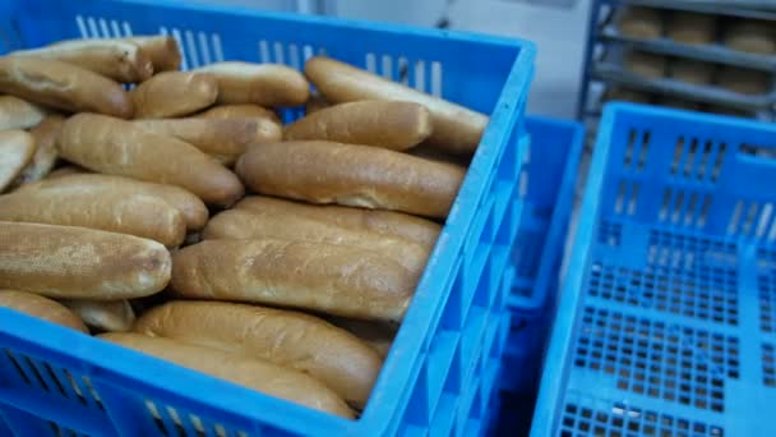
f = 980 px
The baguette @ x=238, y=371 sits 82 centimetres from the camera.
